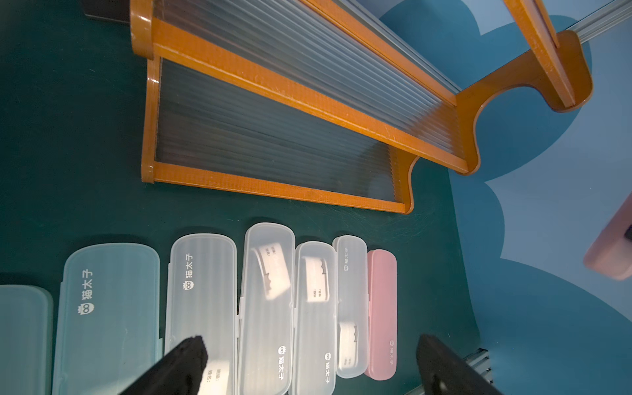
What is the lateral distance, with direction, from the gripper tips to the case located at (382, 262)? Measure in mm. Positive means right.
138
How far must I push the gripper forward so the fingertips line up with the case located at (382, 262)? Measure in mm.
281
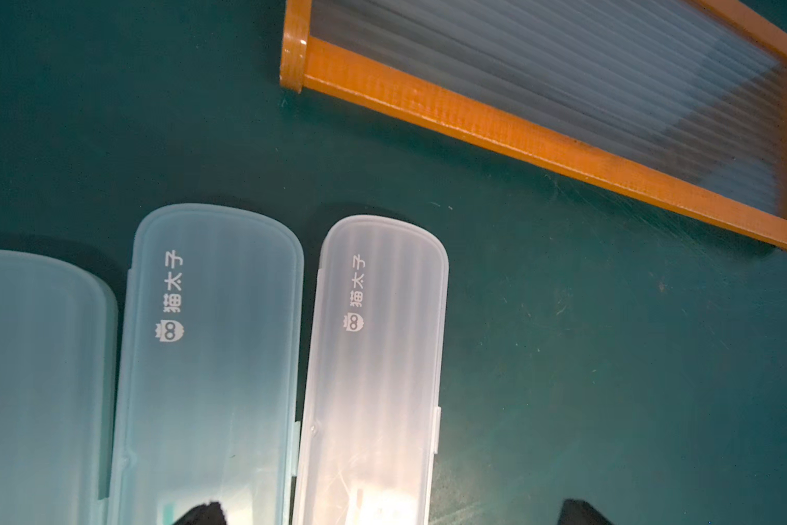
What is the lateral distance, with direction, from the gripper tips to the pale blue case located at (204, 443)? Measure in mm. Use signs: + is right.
-86
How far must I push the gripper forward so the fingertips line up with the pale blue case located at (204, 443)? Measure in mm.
51
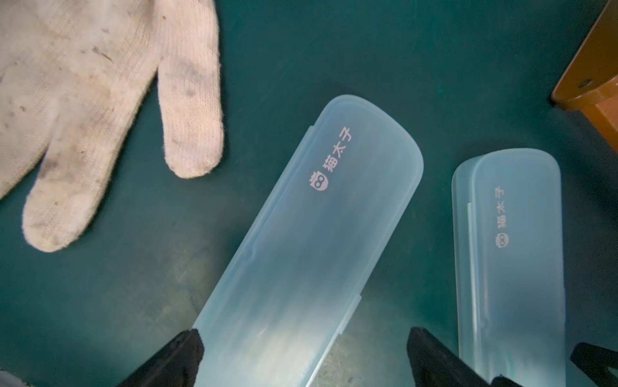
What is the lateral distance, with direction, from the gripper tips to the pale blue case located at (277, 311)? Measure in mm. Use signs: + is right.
-16
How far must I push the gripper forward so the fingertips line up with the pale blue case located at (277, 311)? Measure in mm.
22
